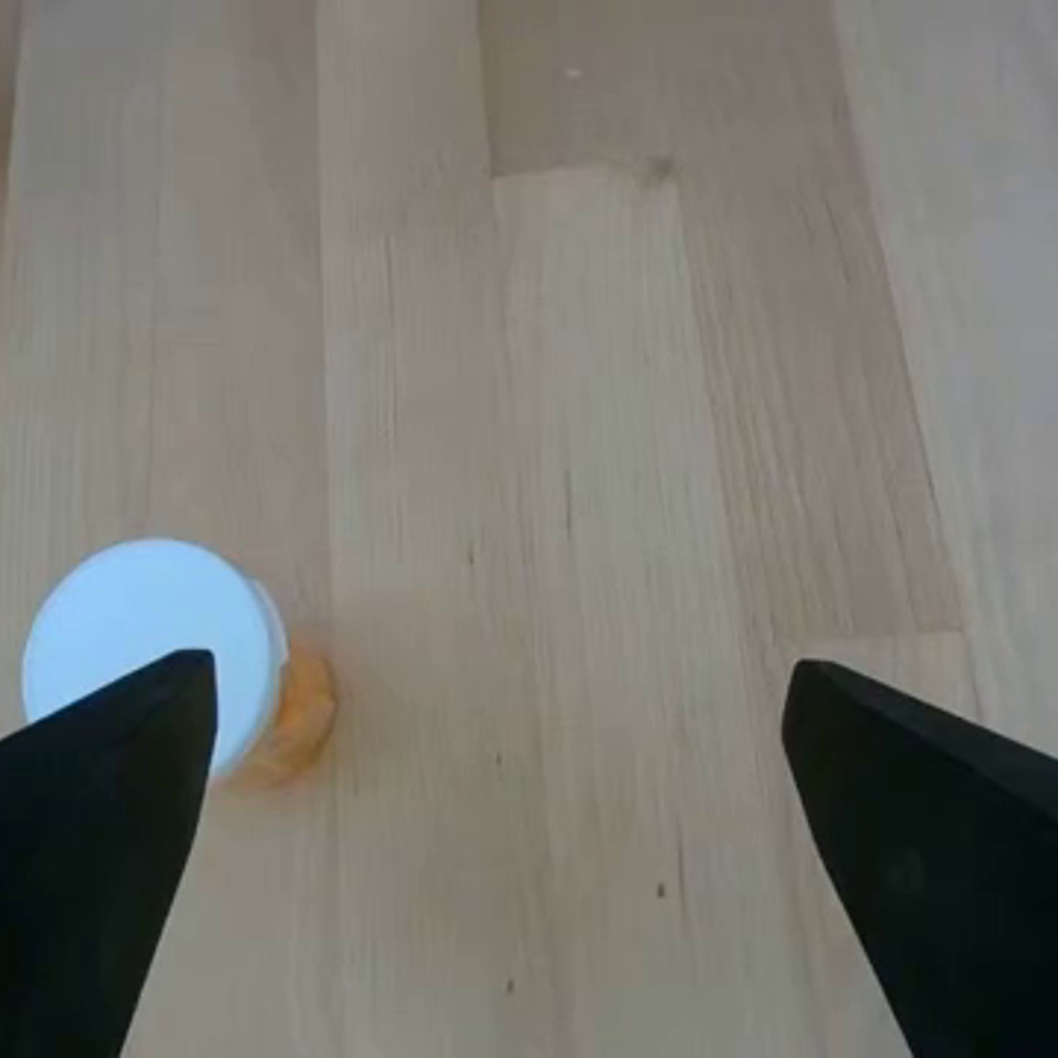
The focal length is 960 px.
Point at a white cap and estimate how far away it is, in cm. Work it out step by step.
Location: (157, 598)
Edges: (39, 611), (278, 683)
Apparent span = √((278 − 39)² + (683 − 611)²) = 250 px
Real span ≈ 4.6 cm
Depth = focal length × real span ÷ apparent span = 960 × 4.6 ÷ 250 = 17.7 cm
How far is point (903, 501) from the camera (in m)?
0.217
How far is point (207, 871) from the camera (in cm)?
21.7
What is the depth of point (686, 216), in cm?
24.5
